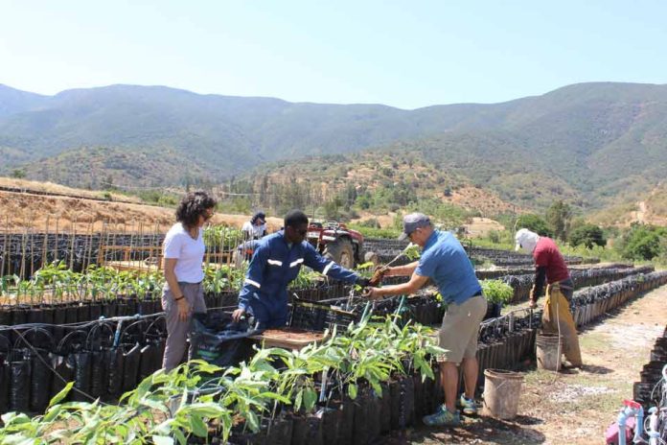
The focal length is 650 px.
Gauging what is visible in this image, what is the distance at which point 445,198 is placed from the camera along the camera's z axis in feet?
249

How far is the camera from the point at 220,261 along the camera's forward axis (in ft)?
33.9

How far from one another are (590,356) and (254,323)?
18.4 feet

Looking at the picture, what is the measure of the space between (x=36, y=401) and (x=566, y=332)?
18.2 feet

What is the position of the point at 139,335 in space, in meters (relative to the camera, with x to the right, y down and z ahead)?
(-1.72, 1.00, 5.81)

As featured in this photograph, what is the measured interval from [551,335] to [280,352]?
4846mm

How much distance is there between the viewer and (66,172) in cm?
7875

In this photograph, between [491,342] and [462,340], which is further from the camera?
[491,342]

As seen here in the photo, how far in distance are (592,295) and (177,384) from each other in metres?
10.3

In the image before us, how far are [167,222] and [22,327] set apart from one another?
2409 cm

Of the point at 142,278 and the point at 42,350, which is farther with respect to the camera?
the point at 142,278

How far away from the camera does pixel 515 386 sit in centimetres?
525

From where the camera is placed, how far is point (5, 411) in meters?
4.75

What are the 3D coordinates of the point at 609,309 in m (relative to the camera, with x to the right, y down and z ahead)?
(5.66, 1.78, 13.44)

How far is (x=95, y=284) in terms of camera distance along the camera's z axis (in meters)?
7.73

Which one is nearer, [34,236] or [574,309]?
[574,309]

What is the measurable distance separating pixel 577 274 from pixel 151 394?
17.0 m

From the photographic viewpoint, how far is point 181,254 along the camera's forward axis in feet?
14.7

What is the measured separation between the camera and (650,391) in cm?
494

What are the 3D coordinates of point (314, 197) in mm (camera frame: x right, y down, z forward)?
(-1896, -2577, 66375)

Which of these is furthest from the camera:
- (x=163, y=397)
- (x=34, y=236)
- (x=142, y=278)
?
(x=34, y=236)

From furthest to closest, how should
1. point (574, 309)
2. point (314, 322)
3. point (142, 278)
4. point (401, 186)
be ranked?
point (401, 186) > point (574, 309) > point (142, 278) > point (314, 322)

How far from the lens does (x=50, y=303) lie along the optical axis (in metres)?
7.33
